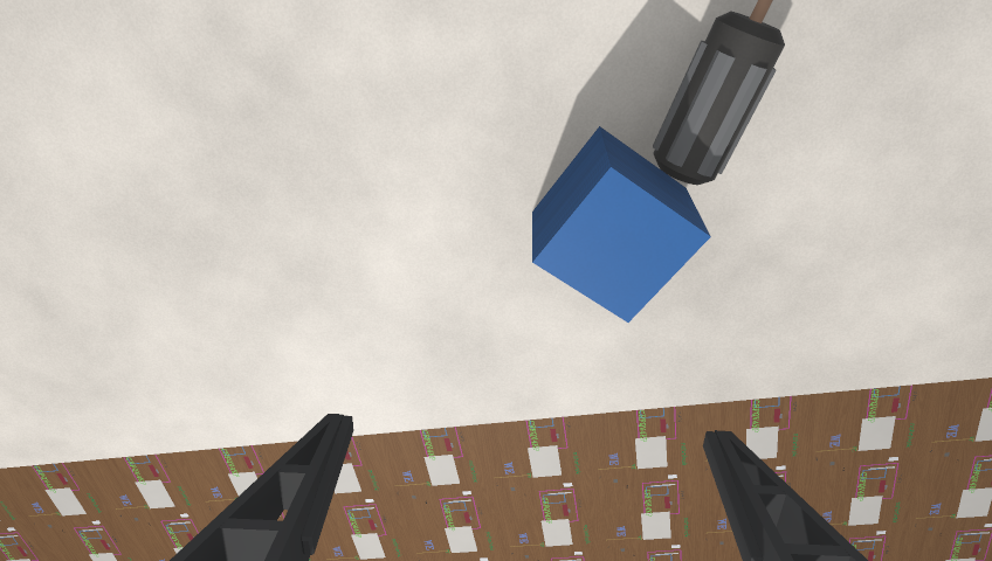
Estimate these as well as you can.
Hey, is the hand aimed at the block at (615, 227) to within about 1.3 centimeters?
no
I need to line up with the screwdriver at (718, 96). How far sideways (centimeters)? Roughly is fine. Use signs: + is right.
+5
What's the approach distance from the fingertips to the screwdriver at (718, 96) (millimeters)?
93
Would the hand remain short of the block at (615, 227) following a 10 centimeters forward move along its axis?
no
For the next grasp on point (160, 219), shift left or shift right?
left
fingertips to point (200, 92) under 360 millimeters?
yes
